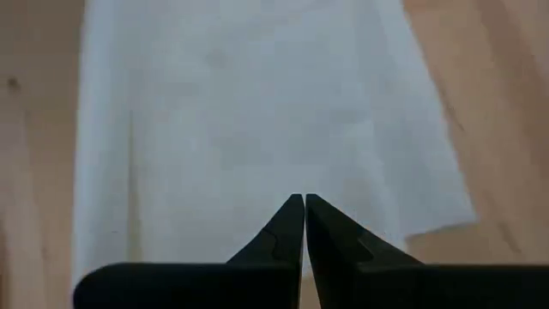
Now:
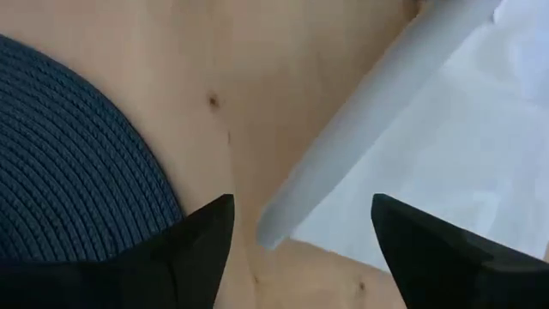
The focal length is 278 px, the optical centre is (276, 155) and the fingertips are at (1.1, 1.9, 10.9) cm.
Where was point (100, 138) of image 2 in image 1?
out of view
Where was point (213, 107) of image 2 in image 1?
[13, 90]
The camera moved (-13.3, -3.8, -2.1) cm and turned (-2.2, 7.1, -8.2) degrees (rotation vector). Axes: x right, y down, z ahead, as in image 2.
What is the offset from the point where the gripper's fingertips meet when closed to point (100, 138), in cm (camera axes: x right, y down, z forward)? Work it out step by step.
Match in image 1: out of view, so can't triangulate
Depth: about 15.3 cm
Right of the camera = (x - centre x) * depth / focal length = (100 - 276) * 15.3 / 278 = -9.7 cm
Down from the camera = (y - centre y) * depth / focal length = (138 - 155) * 15.3 / 278 = -0.9 cm
Offset = (right, down, depth) - fingertips = (-9.7, -0.9, 15.3) - (1.1, 1.9, 10.9) = (-10.8, -2.8, 4.4) cm
Between the fingers? no
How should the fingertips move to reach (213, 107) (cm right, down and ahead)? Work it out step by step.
Match in image 1: (13, 90)
Lens distortion: small
With the camera's turn undone = (13, 90) rotated by (2.2, -7.1, 8.2) degrees = (-50, 23)
Parallax in x = -50 - 213 = -263 px
Pixels from centre = -50 - 276 = -326 px
Depth = (focal length * move right - pixels from centre * move ahead) / parallax = (278 * (-13.3) - (-326) * (-2.1)) / (-263) = (-3697.4 - 684.6) / (-263) = -4382 / (-263) = 16.7 cm
Right of the camera = (x - centre x) * depth / focal length = (213 - 276) * 16.7 / 278 = -3.8 cm
Down from the camera = (y - centre y) * depth / focal length = (107 - 155) * 16.7 / 278 = -2.9 cm
Offset = (right, down, depth) - fingertips = (-3.8, -2.9, 16.7) - (1.1, 1.9, 10.9) = (-4.9, -4.8, 5.8) cm
Between the fingers? no
